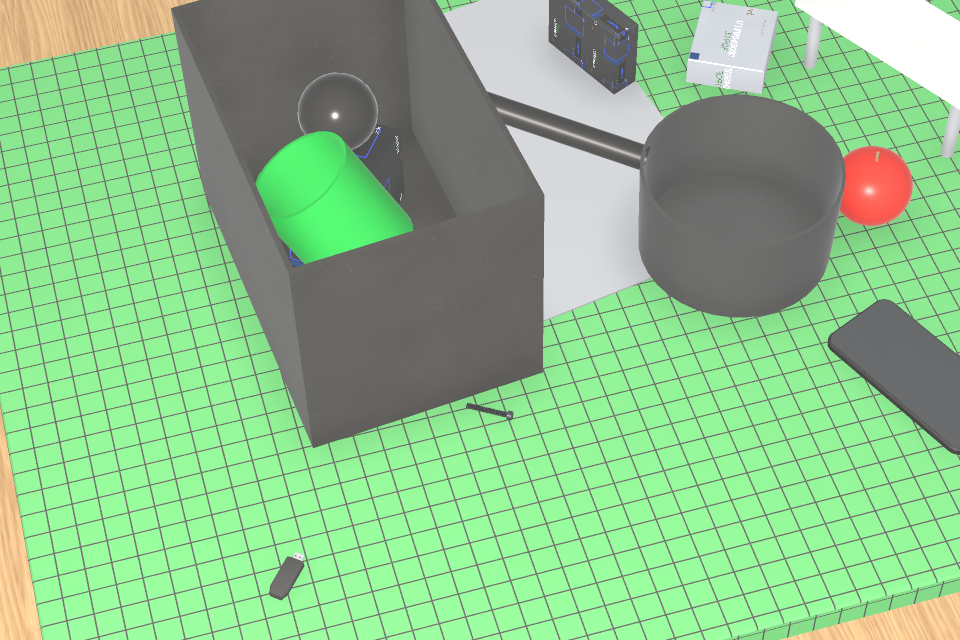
Could you check which is nearer to the camera, the box at (732, 47) or the plug at (286, 576)?
1. the plug
2. the box
1.
Which one is farther, camera-wise: the bolt at (491, 411) or the spot at (49, 62)?
1. the bolt at (491, 411)
2. the spot at (49, 62)
2.
Give the 3D distance separating the pot at (722, 195) and the plug at (286, 576).
1. 1.39 m
2. 0.53 m
3. 0.33 m
4. 0.86 m
2.
How far is the pot at (722, 195) from me, looking through this camera?
1. 1.86 m
2. 1.05 m
1.
What's the distance to the spot at (655, 102) from the camera position?
1. 1.02 m
2. 1.94 m
2.
Estimate depth: the spot at (885, 334).
1. 1.76 m
2. 2.72 m
1.
Could you estimate how far the spot at (18, 436) is from the camera?
1. 1.72 m
2. 0.81 m
3. 2.51 m
4. 1.18 m
1.
